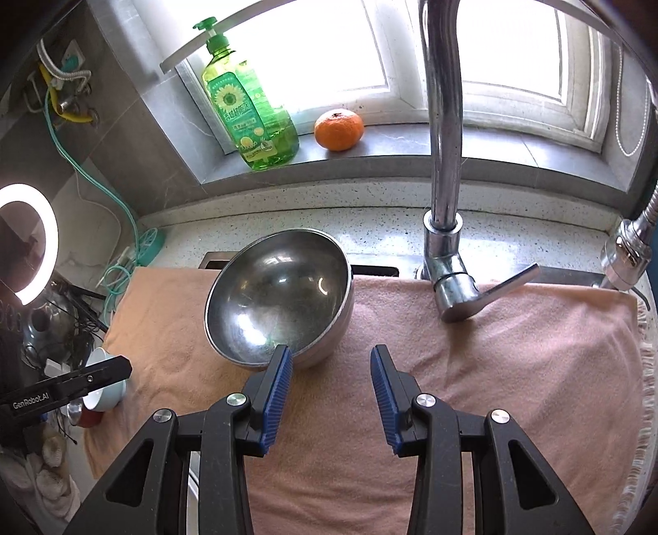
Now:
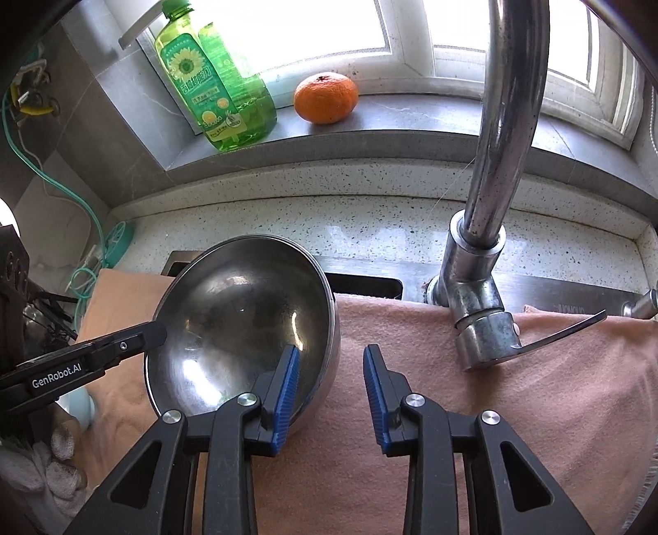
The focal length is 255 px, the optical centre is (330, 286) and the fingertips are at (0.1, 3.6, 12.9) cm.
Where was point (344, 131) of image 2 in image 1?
[353, 157]
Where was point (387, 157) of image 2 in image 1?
[386, 176]
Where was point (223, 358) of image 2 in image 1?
[269, 312]
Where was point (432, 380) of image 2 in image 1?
[421, 329]
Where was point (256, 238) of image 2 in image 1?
[292, 232]
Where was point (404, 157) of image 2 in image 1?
[400, 175]
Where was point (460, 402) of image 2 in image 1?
[442, 344]
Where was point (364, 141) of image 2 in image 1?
[369, 164]
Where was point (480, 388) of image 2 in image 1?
[457, 335]
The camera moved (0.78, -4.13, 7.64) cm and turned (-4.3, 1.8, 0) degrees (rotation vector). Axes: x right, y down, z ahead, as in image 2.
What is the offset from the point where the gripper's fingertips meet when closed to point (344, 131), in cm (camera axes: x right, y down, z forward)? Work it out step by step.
Same point in image 1: (353, 157)
Lens distortion: too large to triangulate
Estimated depth: about 23.8 cm
Right of the camera: about 1.5 cm
Down from the camera: about -16.6 cm
Offset = (right, down, depth) - fingertips = (1.5, -16.6, 23.8) - (0.1, 3.6, 12.9) = (1.4, -20.2, 10.9) cm
If I closed now, would that point be between the fingertips? no
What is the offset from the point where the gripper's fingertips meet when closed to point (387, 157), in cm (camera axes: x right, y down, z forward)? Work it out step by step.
Same point in image 1: (386, 176)
Lens distortion: too large to triangulate
Estimated depth: about 25.1 cm
Right of the camera: about 6.3 cm
Down from the camera: about -14.2 cm
Offset = (right, down, depth) - fingertips = (6.3, -14.2, 25.1) - (0.1, 3.6, 12.9) = (6.2, -17.8, 12.2) cm
If I closed now, would that point be between the fingertips? no
